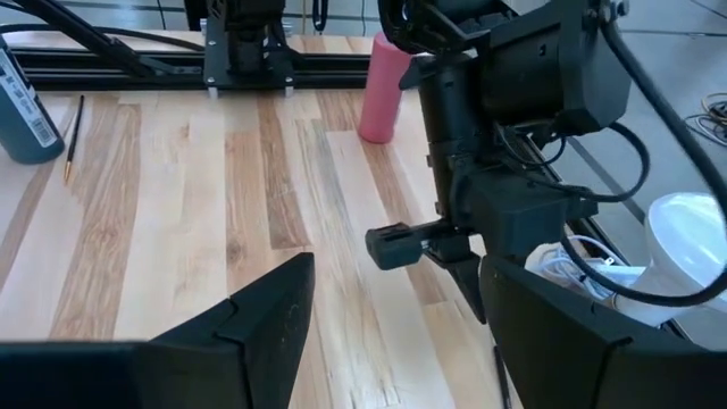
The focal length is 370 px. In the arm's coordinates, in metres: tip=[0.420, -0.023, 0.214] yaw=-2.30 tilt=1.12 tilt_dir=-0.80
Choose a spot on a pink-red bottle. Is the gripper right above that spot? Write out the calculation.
Pink-red bottle: pixel (390, 58)
Spot straight below the gripper: below the picture
Error right in the picture ≈ 0.032 m
Error up in the picture ≈ 0.348 m
Picture right, in the arm's axes = (cos(yaw), sin(yaw)) = (cos(-2.30), sin(-2.30)) = (-0.666, -0.746)
Picture up, in the arm's axes = (-sin(yaw), cos(yaw)) = (0.746, -0.666)
Move = error right × picture right + error up × picture up = 0.032 × (-0.666, -0.746) + 0.348 × (0.746, -0.666) = (0.238, -0.256) m
Target = tip + move = (0.420, -0.023) + (0.238, -0.256) = (0.658, -0.279) m
Distance to move = √(0.238² + (-0.256)²) = 0.350 m
Lined up (within 0.02 m)? 0.350 ≥ 0.02, so no
